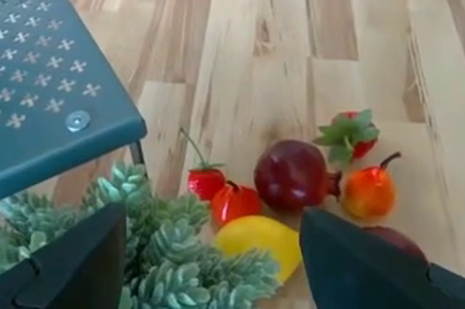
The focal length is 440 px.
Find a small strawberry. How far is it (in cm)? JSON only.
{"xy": [350, 135], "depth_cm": 30.7}
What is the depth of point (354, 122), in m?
0.30
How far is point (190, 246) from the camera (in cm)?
15.3
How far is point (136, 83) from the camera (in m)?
0.39
